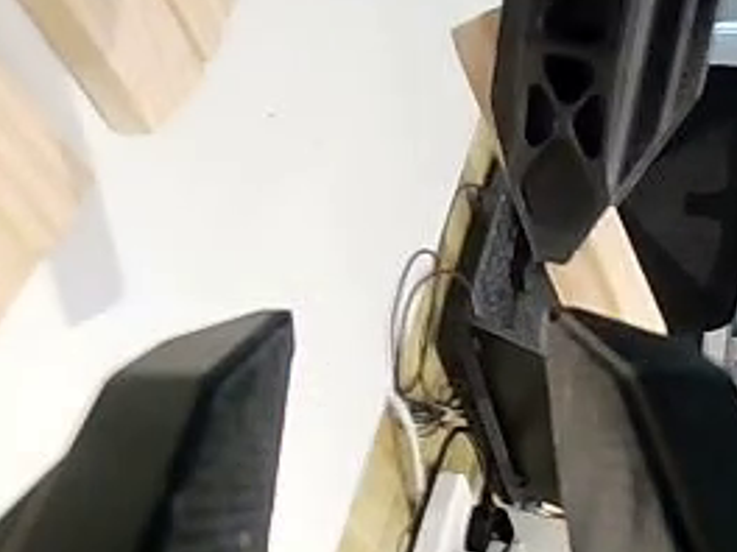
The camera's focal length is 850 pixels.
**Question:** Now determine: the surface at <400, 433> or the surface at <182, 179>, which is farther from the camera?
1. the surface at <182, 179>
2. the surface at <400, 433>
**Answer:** 2.

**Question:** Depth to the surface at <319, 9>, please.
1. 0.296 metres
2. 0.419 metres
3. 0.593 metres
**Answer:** 2.

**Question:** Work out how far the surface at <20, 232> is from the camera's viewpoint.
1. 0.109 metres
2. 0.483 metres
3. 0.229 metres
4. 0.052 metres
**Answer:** 3.

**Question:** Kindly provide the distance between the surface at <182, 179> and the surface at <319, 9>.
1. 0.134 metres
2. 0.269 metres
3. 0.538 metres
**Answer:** 1.

